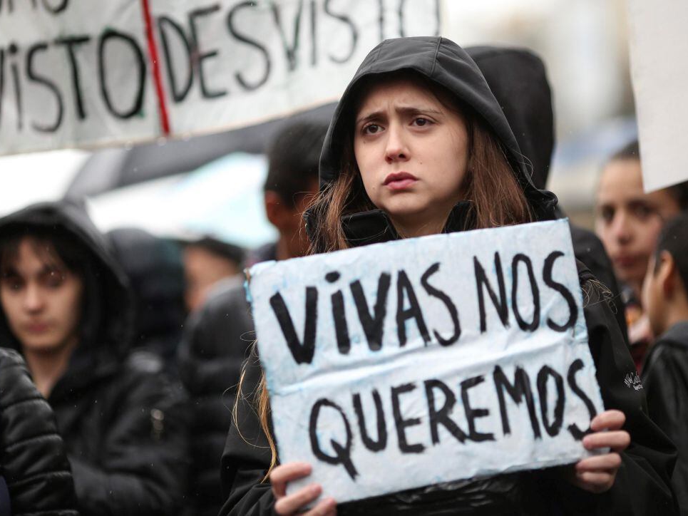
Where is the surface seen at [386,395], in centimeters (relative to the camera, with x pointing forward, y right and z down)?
(233, 9, 29)

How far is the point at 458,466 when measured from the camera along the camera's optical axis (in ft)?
7.55

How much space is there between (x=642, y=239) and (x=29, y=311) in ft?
8.75

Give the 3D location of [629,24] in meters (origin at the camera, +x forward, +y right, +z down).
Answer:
(3.55, 0.93, -0.76)

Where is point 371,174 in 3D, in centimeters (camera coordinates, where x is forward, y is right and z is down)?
(264, 7, -20)

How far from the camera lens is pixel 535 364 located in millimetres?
2360

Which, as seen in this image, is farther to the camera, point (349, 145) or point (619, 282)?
point (619, 282)

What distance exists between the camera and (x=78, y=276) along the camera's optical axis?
446cm

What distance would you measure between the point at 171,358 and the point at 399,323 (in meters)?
4.61

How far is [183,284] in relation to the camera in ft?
23.1

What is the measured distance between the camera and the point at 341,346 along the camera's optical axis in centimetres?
235

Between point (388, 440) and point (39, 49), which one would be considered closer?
point (388, 440)

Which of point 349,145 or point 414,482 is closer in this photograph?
point 414,482

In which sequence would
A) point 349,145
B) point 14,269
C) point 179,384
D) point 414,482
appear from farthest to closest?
point 179,384, point 14,269, point 349,145, point 414,482

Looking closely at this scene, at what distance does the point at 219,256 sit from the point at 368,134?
17.1 feet

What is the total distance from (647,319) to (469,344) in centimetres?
223

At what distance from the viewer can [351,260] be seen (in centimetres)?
237

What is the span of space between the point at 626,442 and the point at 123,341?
2.64 meters

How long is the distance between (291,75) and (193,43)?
17.3 inches

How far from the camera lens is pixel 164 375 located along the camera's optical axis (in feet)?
14.6

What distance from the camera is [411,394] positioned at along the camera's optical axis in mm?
2336

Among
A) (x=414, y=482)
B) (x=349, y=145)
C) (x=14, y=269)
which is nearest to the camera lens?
(x=414, y=482)

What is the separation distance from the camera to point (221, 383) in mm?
5042
